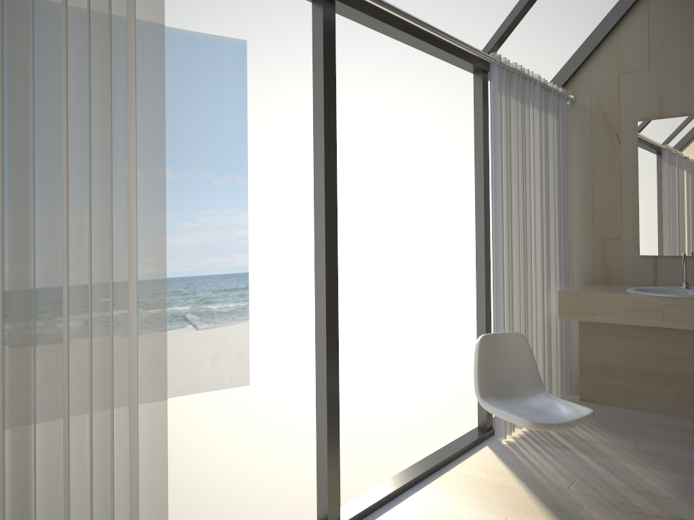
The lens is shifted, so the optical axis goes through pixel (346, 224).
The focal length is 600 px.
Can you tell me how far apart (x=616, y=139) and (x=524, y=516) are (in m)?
2.60

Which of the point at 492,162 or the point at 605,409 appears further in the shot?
the point at 605,409

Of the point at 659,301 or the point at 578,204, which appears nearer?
the point at 659,301

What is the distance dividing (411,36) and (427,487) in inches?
80.7

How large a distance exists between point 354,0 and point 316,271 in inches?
43.2

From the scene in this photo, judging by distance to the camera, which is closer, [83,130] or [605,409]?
[83,130]

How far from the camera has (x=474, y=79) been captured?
133 inches

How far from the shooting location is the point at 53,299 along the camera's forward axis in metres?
1.35

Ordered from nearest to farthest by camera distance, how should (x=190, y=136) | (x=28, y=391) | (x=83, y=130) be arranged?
(x=28, y=391) < (x=83, y=130) < (x=190, y=136)

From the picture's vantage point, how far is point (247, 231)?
1362cm

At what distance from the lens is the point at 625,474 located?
2.81 metres

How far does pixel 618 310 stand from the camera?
349 cm

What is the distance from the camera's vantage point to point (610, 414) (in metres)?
3.73

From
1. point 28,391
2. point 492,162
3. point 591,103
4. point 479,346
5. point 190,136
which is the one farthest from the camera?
point 190,136

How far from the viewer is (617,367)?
12.7ft

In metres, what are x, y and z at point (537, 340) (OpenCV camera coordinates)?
(1.15, 0.70, 3.63)

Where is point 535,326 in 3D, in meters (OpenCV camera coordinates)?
(1.12, 0.61, 3.57)

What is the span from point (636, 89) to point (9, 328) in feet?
12.7

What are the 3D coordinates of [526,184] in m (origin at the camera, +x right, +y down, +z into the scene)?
(1.06, -0.23, 3.53)

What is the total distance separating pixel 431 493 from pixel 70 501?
1683mm

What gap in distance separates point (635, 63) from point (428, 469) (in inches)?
114

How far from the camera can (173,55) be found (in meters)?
12.8

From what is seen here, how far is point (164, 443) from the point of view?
154 cm
